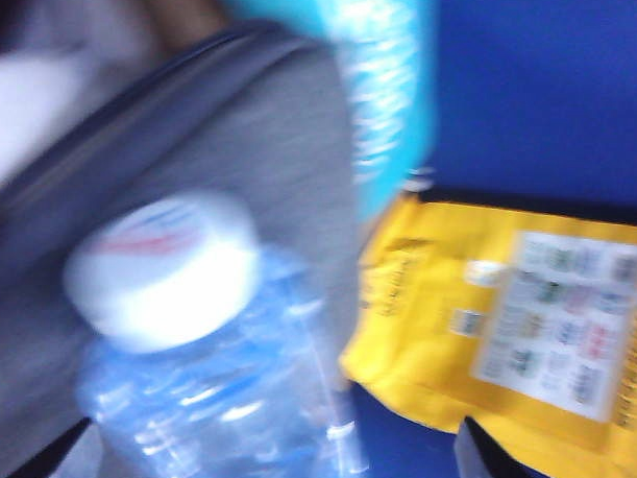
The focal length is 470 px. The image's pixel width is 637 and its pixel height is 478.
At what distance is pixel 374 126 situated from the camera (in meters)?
0.25

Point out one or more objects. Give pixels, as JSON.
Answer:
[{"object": "bottle", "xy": [218, 372]}]

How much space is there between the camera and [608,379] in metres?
0.29

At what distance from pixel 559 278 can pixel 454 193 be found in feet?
0.35

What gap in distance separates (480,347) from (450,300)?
0.04 meters

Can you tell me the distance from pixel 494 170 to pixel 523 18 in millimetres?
118

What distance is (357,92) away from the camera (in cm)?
22.8

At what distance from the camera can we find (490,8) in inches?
10.45

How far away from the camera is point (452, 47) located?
0.29 metres

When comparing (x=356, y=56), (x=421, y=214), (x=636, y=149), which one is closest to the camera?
(x=356, y=56)

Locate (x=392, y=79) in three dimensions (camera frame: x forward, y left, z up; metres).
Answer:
(0.247, -0.039, 0.083)

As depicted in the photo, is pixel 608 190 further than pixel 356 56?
Yes

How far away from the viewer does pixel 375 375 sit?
0.36 m

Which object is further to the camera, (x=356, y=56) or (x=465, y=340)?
(x=465, y=340)

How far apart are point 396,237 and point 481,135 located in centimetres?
10.8

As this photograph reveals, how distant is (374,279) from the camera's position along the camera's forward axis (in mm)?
384

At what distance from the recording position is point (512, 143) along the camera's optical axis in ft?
1.07

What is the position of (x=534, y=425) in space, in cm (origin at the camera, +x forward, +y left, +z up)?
(30.0, -13.6, -11.7)
